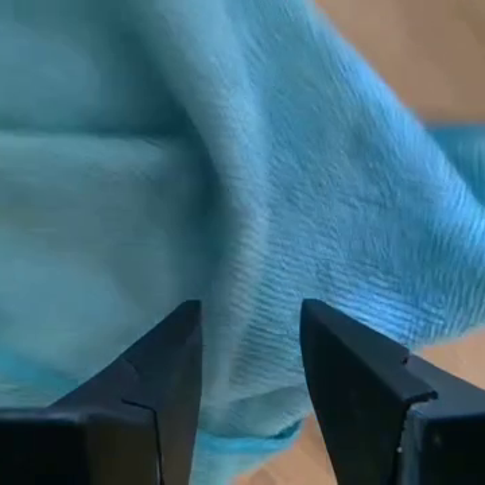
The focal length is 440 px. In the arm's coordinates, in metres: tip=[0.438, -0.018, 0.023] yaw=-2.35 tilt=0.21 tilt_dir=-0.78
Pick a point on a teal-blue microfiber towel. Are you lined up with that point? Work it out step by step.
Teal-blue microfiber towel: pixel (68, 163)
Spot straight below the gripper: (255, 309)
Error right in the image ≈ -0.050 m
Error up in the image ≈ 0.038 m
Image right, in the arm's axes = (cos(yaw), sin(yaw)) = (cos(-2.35), sin(-2.35)) = (-0.703, -0.711)
Image up, in the arm's axes = (-sin(yaw), cos(yaw)) = (0.711, -0.703)
Move = error right * image right + error up * image up = -0.050 * (-0.703, -0.711) + 0.038 * (0.711, -0.703) = (0.062, 0.009) m
New position = tip + move = (0.438, -0.018) + (0.062, 0.009) = (0.500, -0.009) m
Length of the move = sqrt(0.062^2 + 0.009^2) = 0.063 m
Lined up (within 0.02 m)? 0.063 >= 0.02, so no
